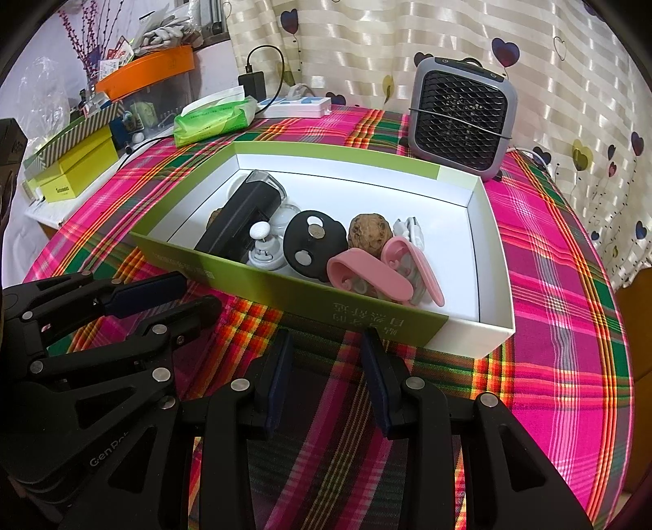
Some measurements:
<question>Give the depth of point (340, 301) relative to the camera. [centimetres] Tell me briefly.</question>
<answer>Approximately 11.1 cm.</answer>
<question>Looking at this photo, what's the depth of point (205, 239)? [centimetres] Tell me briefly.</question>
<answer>13.5 cm.</answer>
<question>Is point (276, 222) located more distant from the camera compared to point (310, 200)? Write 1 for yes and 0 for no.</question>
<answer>0</answer>
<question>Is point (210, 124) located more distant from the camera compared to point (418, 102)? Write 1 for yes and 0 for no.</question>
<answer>1</answer>
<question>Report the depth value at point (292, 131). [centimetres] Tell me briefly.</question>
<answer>I'd say 32.5 cm.</answer>
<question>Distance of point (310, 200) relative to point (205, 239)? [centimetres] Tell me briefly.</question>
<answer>Around 9.9 cm.</answer>
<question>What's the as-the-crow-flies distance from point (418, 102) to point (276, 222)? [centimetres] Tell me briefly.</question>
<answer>~21.2 cm</answer>
